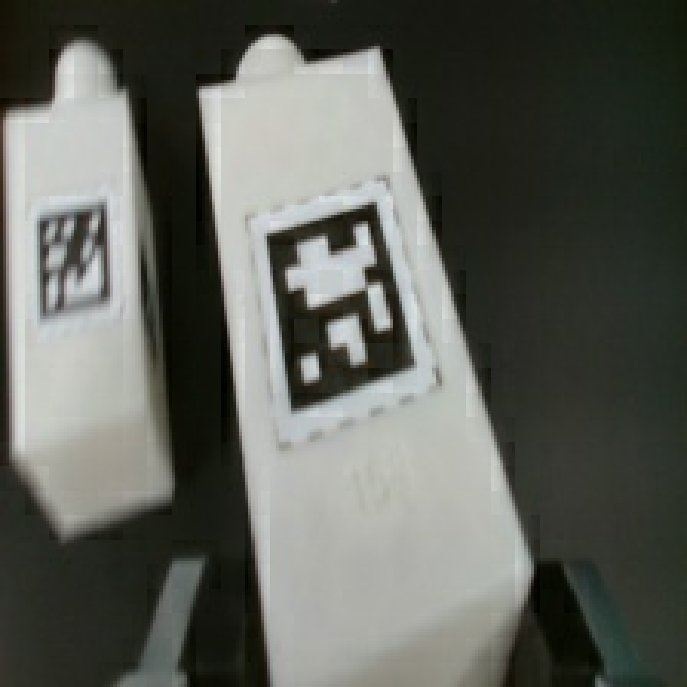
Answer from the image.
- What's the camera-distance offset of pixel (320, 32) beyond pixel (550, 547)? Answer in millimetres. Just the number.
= 31
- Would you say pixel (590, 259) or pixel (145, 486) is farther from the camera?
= pixel (590, 259)
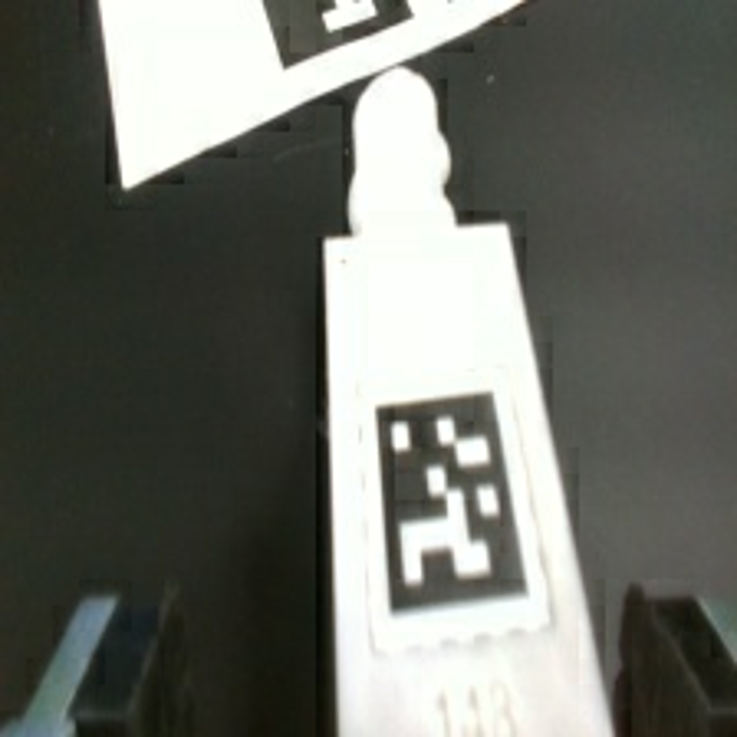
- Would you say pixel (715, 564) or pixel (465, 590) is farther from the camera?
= pixel (715, 564)
